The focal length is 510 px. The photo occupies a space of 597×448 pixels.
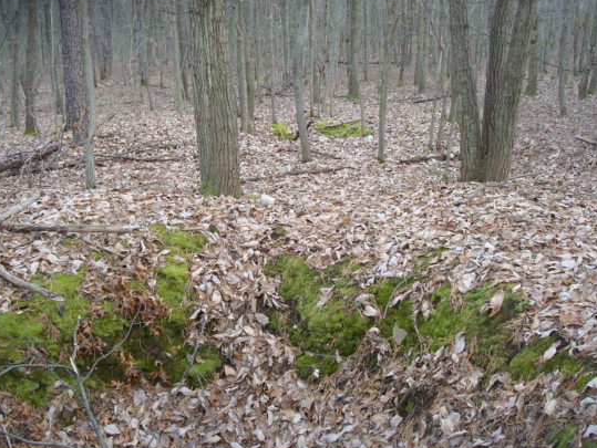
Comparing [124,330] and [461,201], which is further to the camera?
[461,201]

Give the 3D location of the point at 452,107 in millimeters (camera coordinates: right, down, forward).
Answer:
(3273, -2473, 10802)

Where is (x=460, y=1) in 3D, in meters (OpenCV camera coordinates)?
(2.31, -3.17, 7.21)

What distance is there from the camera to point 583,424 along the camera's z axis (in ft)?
9.76

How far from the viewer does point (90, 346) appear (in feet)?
14.9

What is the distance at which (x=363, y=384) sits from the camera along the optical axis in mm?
4441

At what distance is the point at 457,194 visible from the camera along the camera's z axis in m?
6.66

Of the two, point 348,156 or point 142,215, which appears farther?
point 348,156

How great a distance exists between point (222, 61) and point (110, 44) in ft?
82.3

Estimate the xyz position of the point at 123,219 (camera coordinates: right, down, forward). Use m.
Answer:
(-1.98, -0.05, 5.86)

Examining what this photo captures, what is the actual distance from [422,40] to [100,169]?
1515 centimetres

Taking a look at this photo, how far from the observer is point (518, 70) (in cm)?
681

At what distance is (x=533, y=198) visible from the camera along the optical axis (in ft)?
21.0

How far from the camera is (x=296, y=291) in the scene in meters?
5.34

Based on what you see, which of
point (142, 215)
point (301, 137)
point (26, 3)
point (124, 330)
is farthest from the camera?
point (26, 3)

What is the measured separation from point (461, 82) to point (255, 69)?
13.6 meters

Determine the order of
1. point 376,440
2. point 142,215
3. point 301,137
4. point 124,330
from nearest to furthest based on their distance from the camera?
1. point 376,440
2. point 124,330
3. point 142,215
4. point 301,137

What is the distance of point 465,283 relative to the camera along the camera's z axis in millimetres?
4580

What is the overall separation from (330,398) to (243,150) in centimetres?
826

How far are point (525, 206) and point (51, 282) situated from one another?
515cm

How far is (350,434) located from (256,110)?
602 inches

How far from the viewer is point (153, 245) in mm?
5497

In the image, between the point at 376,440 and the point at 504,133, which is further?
the point at 504,133
